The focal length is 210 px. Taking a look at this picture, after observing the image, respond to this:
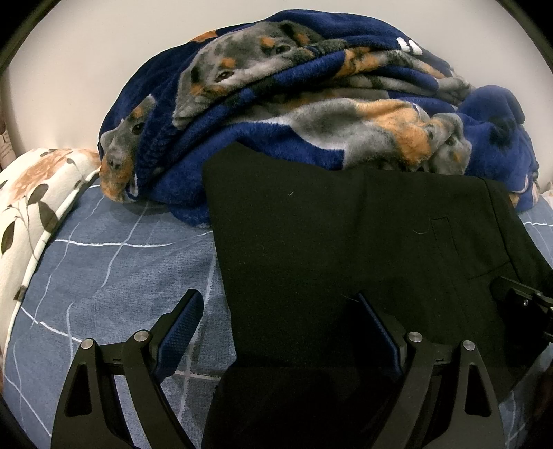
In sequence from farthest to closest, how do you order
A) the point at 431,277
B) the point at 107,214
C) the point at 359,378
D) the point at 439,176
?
1. the point at 107,214
2. the point at 439,176
3. the point at 431,277
4. the point at 359,378

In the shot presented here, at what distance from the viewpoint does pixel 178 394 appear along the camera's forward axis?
9.0 cm

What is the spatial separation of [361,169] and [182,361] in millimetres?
178

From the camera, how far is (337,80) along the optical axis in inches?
5.51

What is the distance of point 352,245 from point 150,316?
0.463ft

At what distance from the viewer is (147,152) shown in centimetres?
14.9

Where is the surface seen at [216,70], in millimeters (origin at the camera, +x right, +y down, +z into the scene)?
(-47, -125, 123)

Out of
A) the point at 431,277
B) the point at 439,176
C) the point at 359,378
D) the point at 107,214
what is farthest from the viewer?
the point at 107,214

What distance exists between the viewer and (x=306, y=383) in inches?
3.12

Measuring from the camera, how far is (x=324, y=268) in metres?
0.101

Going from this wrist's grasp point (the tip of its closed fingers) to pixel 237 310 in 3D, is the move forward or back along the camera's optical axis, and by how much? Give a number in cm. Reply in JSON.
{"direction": "back", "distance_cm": 3.7}

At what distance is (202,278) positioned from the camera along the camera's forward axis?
0.464 feet

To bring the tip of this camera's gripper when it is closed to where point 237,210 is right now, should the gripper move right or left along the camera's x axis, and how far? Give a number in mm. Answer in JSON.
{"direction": "left", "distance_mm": 21}

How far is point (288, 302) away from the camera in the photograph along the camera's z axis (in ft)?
0.306

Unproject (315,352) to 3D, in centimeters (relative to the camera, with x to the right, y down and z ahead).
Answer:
(1.8, 5.6, 8.8)

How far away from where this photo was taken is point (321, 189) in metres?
0.118

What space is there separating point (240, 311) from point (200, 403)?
2.67 inches

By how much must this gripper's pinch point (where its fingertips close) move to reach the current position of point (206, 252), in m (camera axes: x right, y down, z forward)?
(-0.052, -0.021, 0.022)

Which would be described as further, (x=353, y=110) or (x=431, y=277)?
(x=353, y=110)

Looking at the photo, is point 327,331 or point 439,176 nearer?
point 327,331

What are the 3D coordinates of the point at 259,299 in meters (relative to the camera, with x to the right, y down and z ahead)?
(-0.008, 0.030, 0.094)

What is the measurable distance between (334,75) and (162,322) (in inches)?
7.68

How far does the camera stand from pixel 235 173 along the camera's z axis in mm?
121

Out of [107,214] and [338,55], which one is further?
[107,214]

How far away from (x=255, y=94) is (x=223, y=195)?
0.264ft

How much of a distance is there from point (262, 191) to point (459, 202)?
6.23 inches

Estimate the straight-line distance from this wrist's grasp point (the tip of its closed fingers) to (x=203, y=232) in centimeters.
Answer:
8.6
